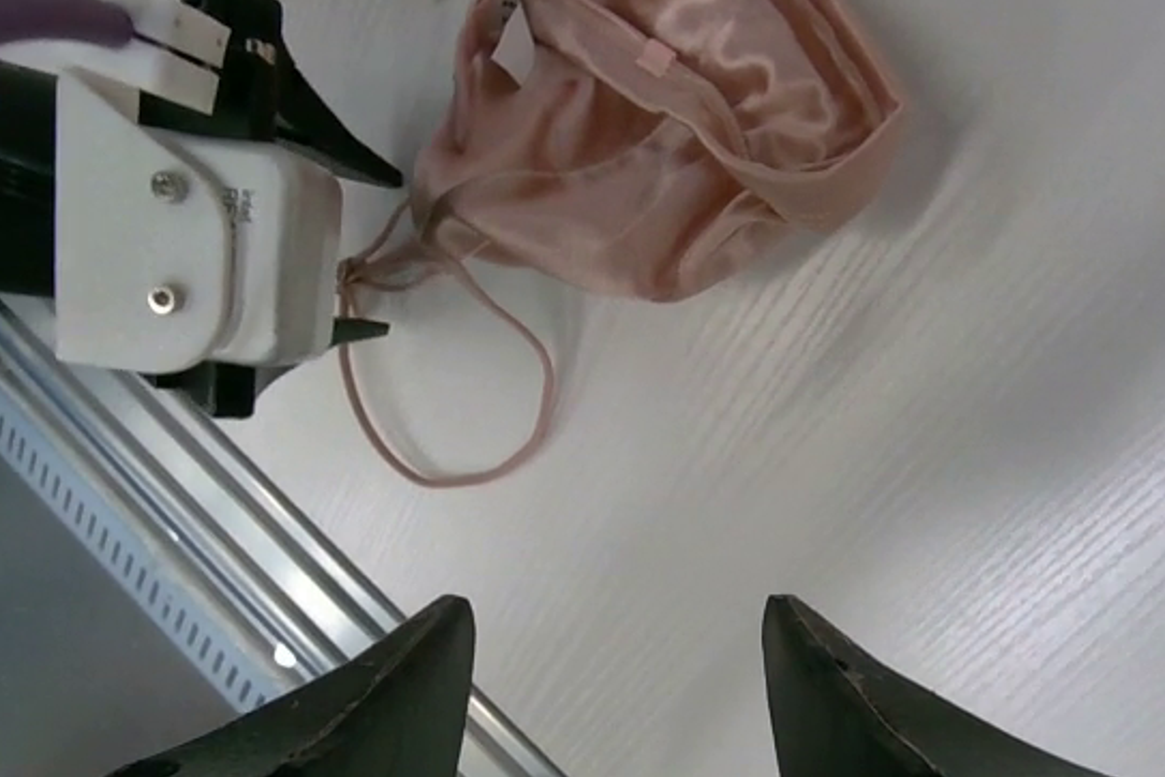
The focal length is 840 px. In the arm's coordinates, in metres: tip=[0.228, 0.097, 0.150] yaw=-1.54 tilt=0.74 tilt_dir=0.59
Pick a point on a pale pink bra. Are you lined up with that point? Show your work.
Pale pink bra: at (621, 101)
Where the gripper would land if it went straight down: (810, 457)
Error right in the picture ≈ -0.058 m
Error up in the picture ≈ 0.106 m
Picture right, in the arm's axes = (cos(yaw), sin(yaw)) = (cos(-1.54), sin(-1.54)) = (0.031, -1.000)
Picture up, in the arm's axes = (-sin(yaw), cos(yaw)) = (1.000, 0.031)
Move = error right * picture right + error up * picture up = -0.058 * (0.031, -1.000) + 0.106 * (1.000, 0.031) = (0.104, 0.061) m
Goal = tip + move = (0.228, 0.097) + (0.104, 0.061) = (0.332, 0.158) m
Distance to move = sqrt(0.104^2 + 0.061^2) = 0.121 m
Lined up (within 0.02 m)? 0.121 >= 0.02, so no
